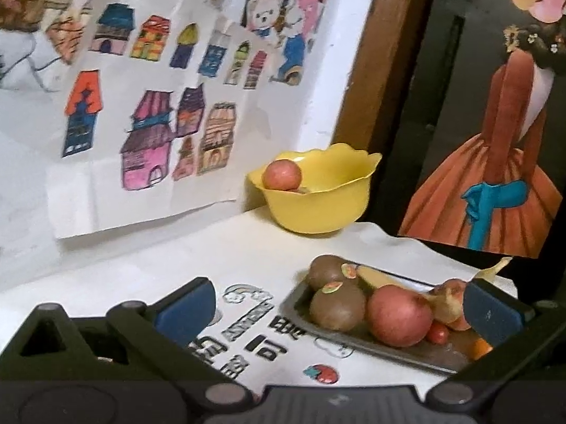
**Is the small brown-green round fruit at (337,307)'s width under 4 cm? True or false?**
False

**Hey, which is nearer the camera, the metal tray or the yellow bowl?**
Looks like the metal tray.

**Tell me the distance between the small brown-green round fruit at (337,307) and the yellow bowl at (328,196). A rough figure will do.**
Best guess: 23 cm.

